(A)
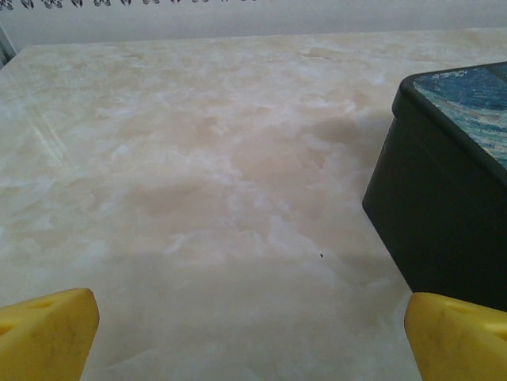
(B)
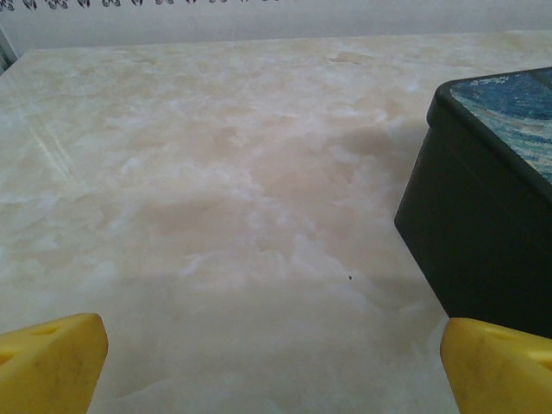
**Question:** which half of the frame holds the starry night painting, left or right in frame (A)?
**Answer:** right

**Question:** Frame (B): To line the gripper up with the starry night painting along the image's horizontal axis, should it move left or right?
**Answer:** right

